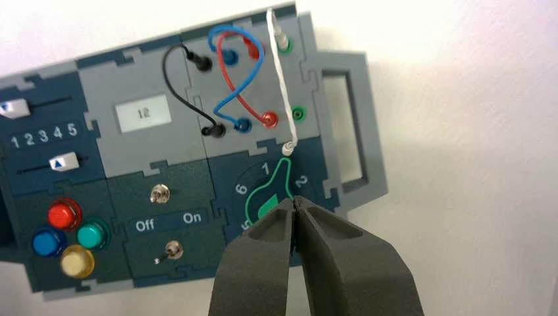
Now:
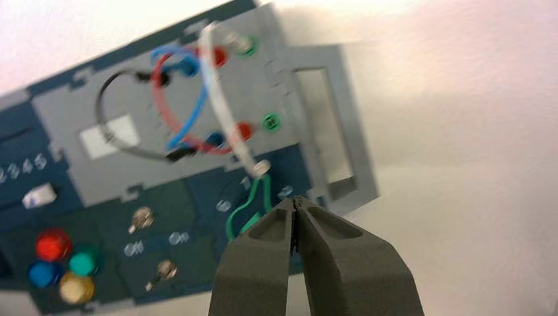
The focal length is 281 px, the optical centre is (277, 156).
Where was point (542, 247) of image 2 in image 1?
[530, 272]
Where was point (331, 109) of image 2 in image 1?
[344, 119]
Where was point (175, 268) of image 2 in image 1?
[182, 250]
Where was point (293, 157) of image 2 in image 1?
[313, 149]
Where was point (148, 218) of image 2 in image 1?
[166, 194]
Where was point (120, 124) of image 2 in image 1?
[156, 102]
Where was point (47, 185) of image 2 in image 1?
[72, 154]
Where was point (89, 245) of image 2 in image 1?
[101, 217]
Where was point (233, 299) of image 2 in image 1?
on the gripper
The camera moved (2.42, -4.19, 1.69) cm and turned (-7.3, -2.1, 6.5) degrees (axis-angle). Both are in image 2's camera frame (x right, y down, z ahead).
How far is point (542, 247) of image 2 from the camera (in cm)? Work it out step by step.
In image 1: (530, 272)
Lens distortion: small
Without the rotation = (530, 272) rotated by (7.3, 2.1, -6.5) degrees = (549, 206)
Disparity in y = 206 - 247 = -41 px
Pixels from centre = 206 - 156 = 50 px
Depth = (focal length * move down - pixels from centre * move ahead) / disparity = (281 * (-4.19) - 50 * 1.69) / (-41) = (-1177.39 - 84.5) / (-41) = -1261.89 / (-41) = 30.8 cm
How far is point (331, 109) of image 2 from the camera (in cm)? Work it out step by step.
In image 1: (344, 119)
Lens distortion: small
Without the rotation = (344, 119) rotated by (7.3, 2.1, -6.5) degrees = (350, 73)
Disparity in y = 73 - 109 = -36 px
Pixels from centre = 73 - 156 = -83 px
Depth = (focal length * move down - pixels from centre * move ahead) / disparity = (281 * (-4.19) - (-83) * 1.69) / (-36) = (-1177.39 - (-140.27)) / (-36) = -1037.12 / (-36) = 28.8 cm
